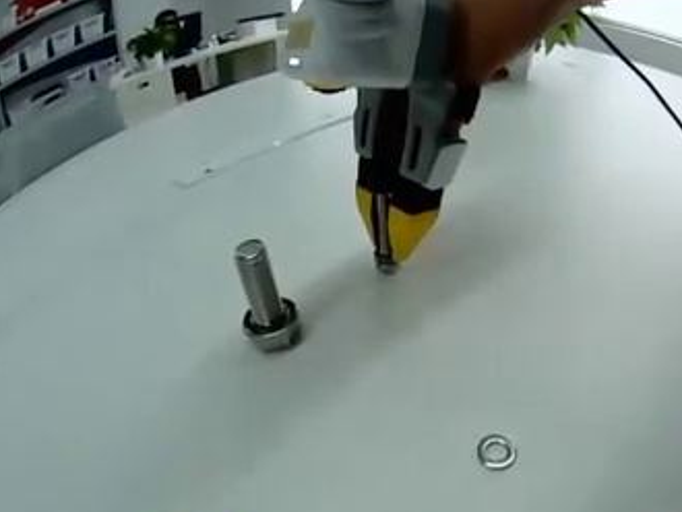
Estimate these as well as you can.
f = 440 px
Input: Tell me the distance from the viewpoint to the spot at <308, 221>. (Unit: millimetres) Leave out the unit.
Output: 398
Input: what depth is the spot at <468, 422> at
(Unit: millimetres) Leave out the unit.
Output: 203
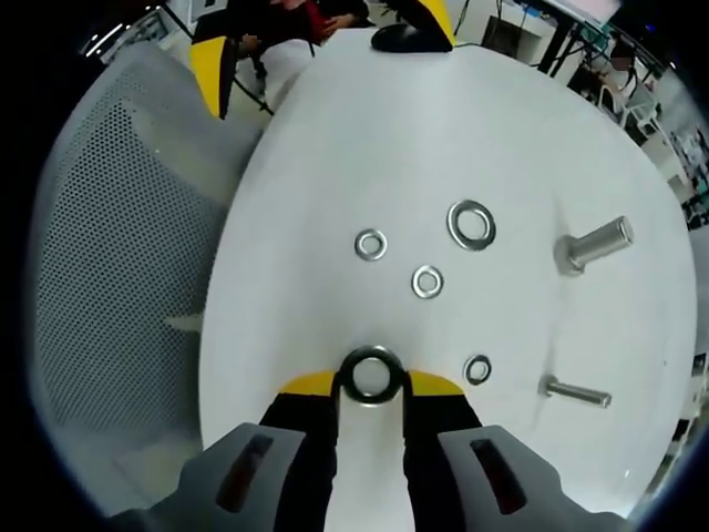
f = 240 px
Input: Tell me the distance from the viewpoint to the large washer at pixel <371, 376>. (Unit: millimetres) Leave out the unit.
Output: 124
Input: what depth is the spot at <275, 265> at
(Unit: millimetres) Leave out the unit.
Output: 142
